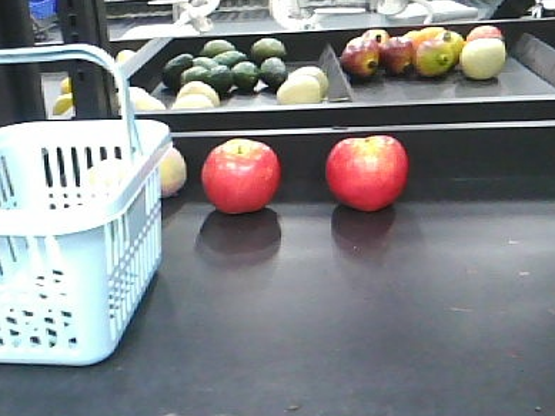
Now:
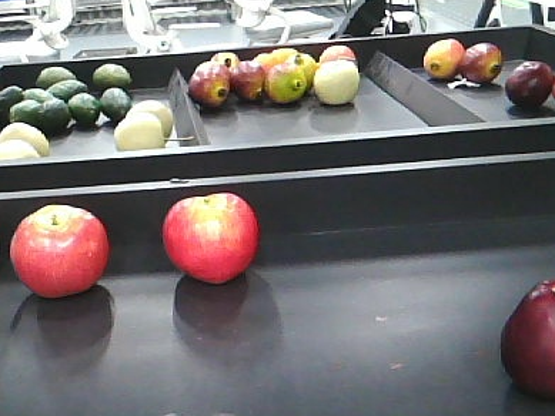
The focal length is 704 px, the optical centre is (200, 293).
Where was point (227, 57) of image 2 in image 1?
[378, 34]
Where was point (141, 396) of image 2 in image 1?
[310, 280]
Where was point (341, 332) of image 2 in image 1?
[477, 249]
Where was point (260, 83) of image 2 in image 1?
[408, 57]
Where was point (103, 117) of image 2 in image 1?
[261, 84]
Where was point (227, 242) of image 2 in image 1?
[382, 174]
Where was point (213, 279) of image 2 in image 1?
[366, 207]
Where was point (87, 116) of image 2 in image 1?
[248, 81]
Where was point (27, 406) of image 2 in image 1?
[221, 280]
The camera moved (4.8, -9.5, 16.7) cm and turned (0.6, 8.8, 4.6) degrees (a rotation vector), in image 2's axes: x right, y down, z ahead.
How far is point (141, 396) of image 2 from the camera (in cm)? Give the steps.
Match in image 1: (310, 280)
Lens distortion: small
Without the rotation = (310, 280) rotated by (-0.6, -8.8, -4.6) degrees = (200, 283)
Shift in y = 283 - 396 = -113 px
Pixels from centre = 283 - 293 = -10 px
Depth = (focal length * move down - pixels from centre * move ahead) / shift = (704 * (-9.5) - (-10) * 16.7) / (-113) = (-6688 - (-167)) / (-113) = -6521 / (-113) = 57.7 cm
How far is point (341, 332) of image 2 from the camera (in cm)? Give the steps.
Match in image 1: (477, 249)
Lens distortion: small
Without the rotation = (477, 249) rotated by (-0.6, -8.8, -4.6) degrees = (354, 241)
Shift in y = 241 - 332 = -91 px
Pixels from centre = 241 - 293 = -52 px
Depth = (focal length * move down - pixels from centre * move ahead) / shift = (704 * (-9.5) - (-52) * 16.7) / (-91) = (-6688 - (-868.4)) / (-91) = -5819.6 / (-91) = 64.0 cm
